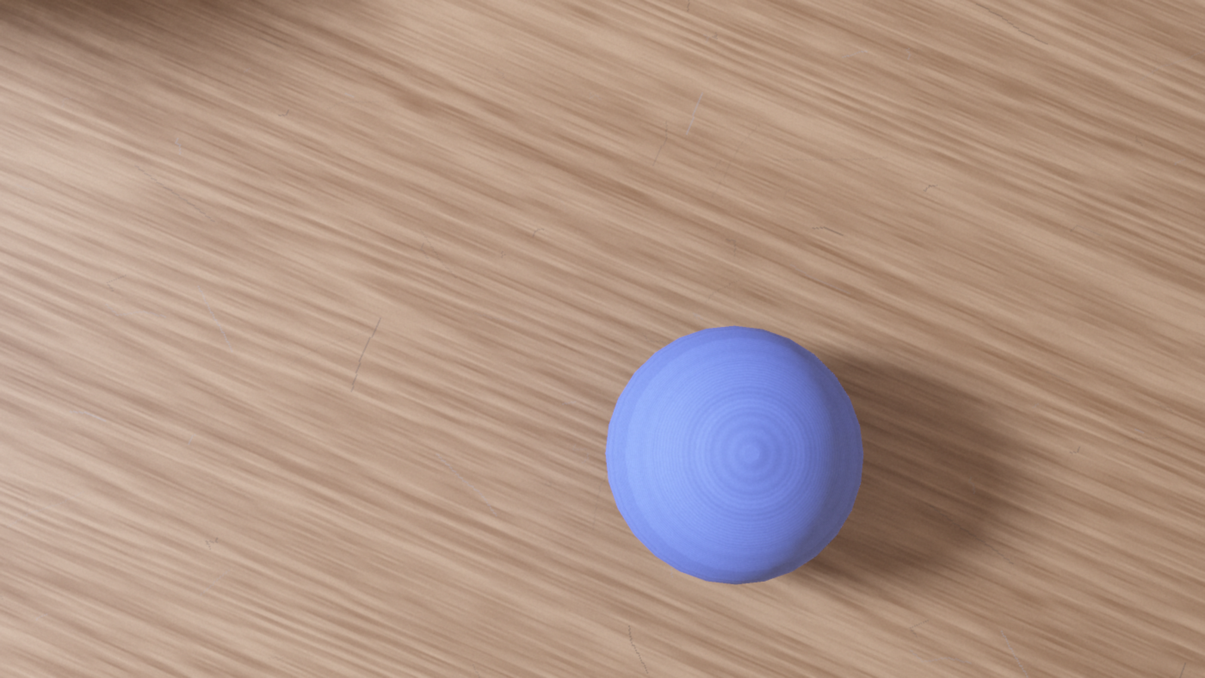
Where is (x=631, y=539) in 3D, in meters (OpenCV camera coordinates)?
(0.006, 0.043, 0.253)

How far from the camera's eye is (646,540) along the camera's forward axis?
0.222 metres

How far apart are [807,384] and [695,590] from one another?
0.062 metres

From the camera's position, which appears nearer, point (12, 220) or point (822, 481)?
point (822, 481)

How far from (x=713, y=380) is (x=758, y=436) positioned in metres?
0.013

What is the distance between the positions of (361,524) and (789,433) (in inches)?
3.83

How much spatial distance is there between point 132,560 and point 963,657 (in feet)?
0.579

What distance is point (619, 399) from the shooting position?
0.748ft

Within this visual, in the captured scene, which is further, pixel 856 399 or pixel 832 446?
pixel 856 399

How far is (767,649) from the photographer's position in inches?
9.91

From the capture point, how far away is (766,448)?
20.7cm

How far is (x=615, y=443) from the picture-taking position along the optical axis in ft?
0.728

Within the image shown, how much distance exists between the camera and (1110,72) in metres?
0.266

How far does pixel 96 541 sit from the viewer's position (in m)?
0.251

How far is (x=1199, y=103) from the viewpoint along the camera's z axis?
0.266 metres

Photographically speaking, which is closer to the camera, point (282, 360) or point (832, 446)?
point (832, 446)

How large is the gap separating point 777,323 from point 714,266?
0.72 inches

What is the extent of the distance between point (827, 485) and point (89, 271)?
0.531ft

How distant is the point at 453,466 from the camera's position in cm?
25.4

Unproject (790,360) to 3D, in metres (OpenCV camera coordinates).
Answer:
(0.034, 0.004, 0.217)

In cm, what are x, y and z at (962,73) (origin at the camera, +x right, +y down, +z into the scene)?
(8.0, -5.9, 26.5)
